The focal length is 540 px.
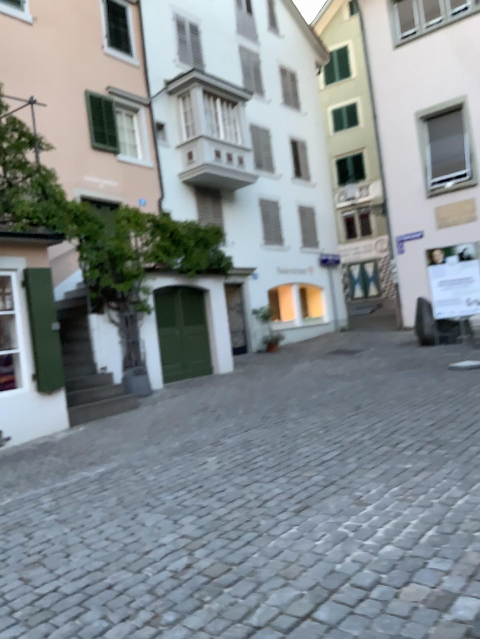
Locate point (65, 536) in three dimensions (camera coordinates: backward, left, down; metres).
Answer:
(-3.64, 1.18, 1.52)

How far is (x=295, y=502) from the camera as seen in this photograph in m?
3.74

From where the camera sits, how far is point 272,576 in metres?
2.75

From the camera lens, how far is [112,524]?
12.3ft

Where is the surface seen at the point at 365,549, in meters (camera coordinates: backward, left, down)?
(-2.93, -0.69, 1.29)

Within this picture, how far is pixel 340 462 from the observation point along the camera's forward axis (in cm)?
455

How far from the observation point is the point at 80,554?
3.32m

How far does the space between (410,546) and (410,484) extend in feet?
3.23

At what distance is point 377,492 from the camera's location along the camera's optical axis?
148 inches

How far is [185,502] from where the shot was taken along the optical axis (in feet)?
13.1

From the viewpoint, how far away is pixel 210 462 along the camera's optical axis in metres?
4.94

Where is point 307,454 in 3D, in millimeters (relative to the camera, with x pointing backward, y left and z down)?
(-4879, -622, 1288)

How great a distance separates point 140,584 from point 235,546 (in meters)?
0.59

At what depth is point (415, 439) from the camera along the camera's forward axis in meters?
4.85
